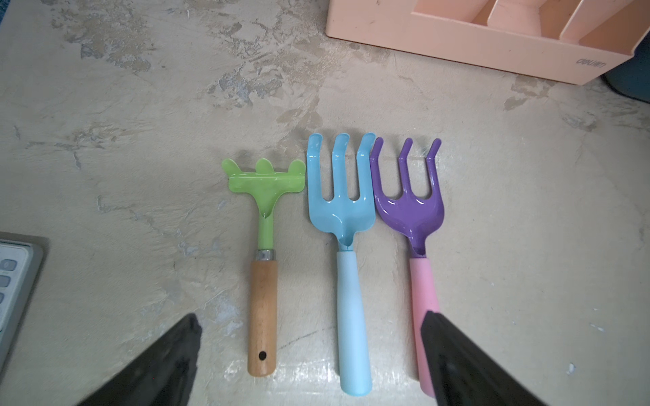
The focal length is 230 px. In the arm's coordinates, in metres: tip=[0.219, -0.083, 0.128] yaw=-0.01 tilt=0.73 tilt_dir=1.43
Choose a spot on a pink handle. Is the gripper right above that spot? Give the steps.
Pink handle: at (423, 291)
Spot straight below the gripper: (300, 291)
Error right in the image ~ 0.105 m
Error up in the image ~ -0.001 m
Image right, in the arm's axes = (cos(yaw), sin(yaw)) = (cos(-0.01), sin(-0.01)) = (1.000, -0.010)
Image up, in the arm's axes = (-sin(yaw), cos(yaw)) = (0.010, 1.000)
Move = error right * image right + error up * image up = 0.105 * (1.000, -0.010) + (-0.001) * (0.010, 1.000) = (0.105, -0.002) m
Goal = tip + move = (0.219, -0.083) + (0.105, -0.002) = (0.324, -0.085) m
Distance to move = sqrt(0.105**2 + (-0.002)**2) = 0.105 m
Lined up (within 0.02 m)? 0.105 >= 0.02, so no
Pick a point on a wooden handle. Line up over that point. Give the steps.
Wooden handle: at (262, 329)
Spot straight below the gripper: (300, 291)
Error right in the image ~ -0.031 m
Error up in the image ~ -0.023 m
Image right, in the arm's axes = (cos(yaw), sin(yaw)) = (cos(-0.01), sin(-0.01)) = (1.000, -0.010)
Image up, in the arm's axes = (-sin(yaw), cos(yaw)) = (0.010, 1.000)
Move = error right * image right + error up * image up = -0.031 * (1.000, -0.010) + (-0.023) * (0.010, 1.000) = (-0.031, -0.023) m
Goal = tip + move = (0.219, -0.083) + (-0.031, -0.023) = (0.188, -0.106) m
Distance to move = sqrt((-0.031)**2 + (-0.023)**2) = 0.039 m
Lined up already (within 0.02 m)? 0.039 >= 0.02, so no
